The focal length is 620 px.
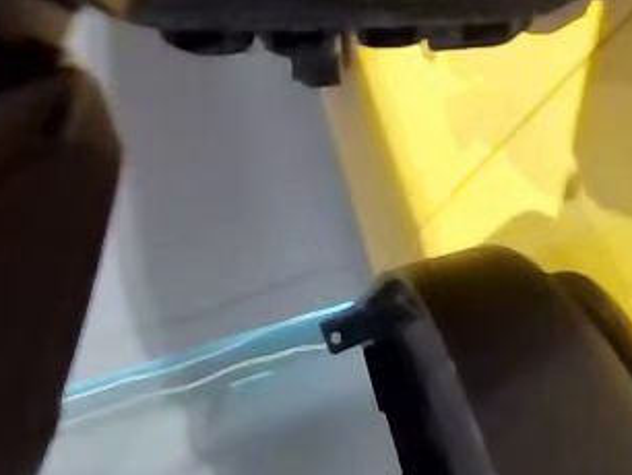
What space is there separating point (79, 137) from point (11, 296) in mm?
16

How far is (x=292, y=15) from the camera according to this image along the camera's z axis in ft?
0.21

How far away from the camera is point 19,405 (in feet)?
0.21

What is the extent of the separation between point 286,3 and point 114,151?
24 mm

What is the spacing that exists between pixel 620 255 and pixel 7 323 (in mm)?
115

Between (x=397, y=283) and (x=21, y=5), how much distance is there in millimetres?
99

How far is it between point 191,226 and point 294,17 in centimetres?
68.9

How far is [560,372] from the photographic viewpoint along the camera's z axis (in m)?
0.11

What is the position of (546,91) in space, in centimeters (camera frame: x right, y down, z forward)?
(5.3, -3.3, 14.1)

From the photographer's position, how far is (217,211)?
745mm

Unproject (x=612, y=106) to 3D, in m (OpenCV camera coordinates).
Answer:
(0.057, -0.025, 0.119)

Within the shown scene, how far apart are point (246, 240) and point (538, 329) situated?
0.64 m

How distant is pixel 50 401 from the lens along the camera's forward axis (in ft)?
0.23

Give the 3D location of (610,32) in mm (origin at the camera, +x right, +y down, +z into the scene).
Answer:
(54, -38, 113)

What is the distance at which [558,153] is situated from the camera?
14.3 centimetres

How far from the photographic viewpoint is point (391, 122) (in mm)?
293

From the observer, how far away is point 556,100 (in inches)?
5.42

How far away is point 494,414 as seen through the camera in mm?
110
